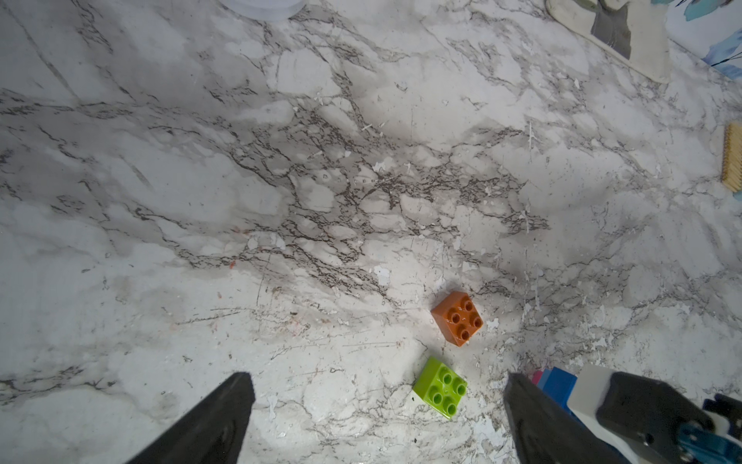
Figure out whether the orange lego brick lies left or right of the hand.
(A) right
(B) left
A
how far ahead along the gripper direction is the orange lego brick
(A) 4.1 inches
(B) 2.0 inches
A
